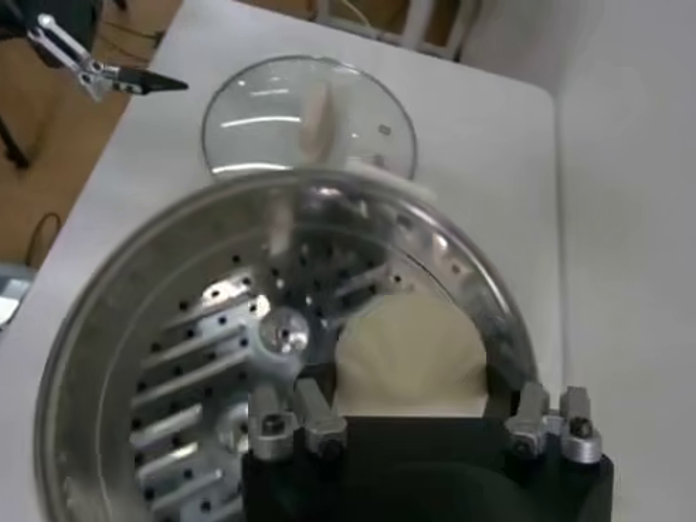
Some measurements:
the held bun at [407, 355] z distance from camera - 0.228 metres
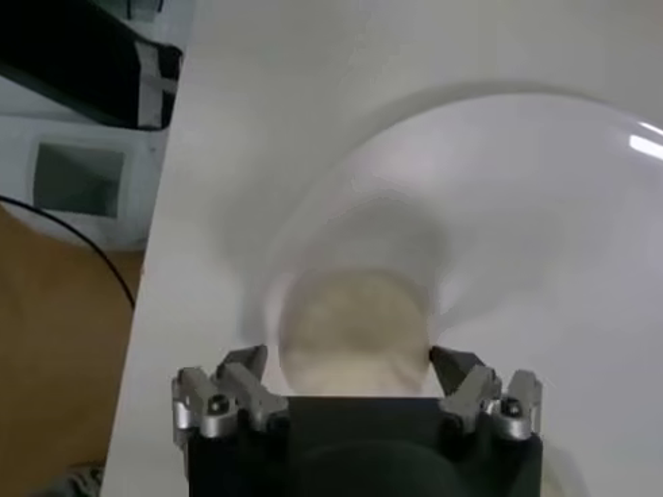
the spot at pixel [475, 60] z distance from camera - 0.284 metres
